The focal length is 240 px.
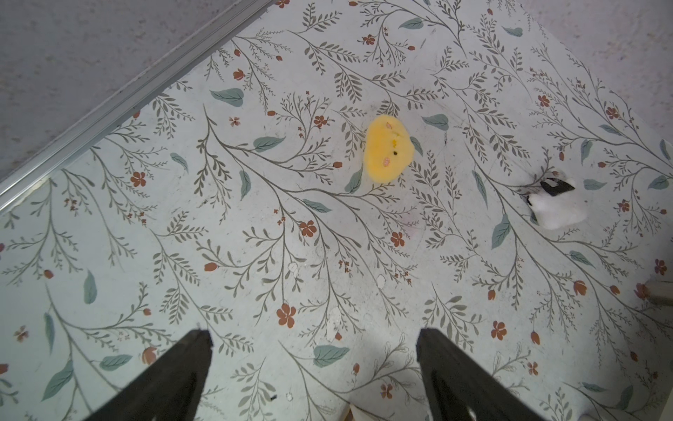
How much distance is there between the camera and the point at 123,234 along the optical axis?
207 mm

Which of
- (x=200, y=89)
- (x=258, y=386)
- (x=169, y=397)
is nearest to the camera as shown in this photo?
(x=169, y=397)

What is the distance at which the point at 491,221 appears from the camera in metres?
0.24

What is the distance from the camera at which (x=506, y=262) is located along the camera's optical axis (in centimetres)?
23.9

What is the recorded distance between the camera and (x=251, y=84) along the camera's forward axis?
244mm

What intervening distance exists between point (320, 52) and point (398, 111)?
0.344 ft

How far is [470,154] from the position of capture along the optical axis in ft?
0.84

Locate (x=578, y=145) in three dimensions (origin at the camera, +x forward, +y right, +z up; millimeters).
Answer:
(272, 299, 68)

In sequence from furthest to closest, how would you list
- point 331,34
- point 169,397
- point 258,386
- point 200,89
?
point 331,34, point 200,89, point 258,386, point 169,397

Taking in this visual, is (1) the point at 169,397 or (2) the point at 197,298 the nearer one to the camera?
(1) the point at 169,397

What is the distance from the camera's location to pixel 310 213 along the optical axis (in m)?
0.23

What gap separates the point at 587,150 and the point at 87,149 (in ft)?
1.73

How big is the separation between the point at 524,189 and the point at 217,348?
0.34 metres

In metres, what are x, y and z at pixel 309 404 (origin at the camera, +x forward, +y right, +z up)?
(0.199, -0.009, -0.155)

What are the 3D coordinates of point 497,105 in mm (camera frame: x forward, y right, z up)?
(270, 204, 111)

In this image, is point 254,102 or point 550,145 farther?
point 550,145

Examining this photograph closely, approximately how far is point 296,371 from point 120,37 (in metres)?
0.35

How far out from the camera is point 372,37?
0.883 feet

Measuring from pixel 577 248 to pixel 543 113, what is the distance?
147 mm

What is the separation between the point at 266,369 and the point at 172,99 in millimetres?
252

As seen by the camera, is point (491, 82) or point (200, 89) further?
point (491, 82)

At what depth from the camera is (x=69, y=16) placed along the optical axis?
0.20 m

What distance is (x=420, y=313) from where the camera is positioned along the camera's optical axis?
22.1cm
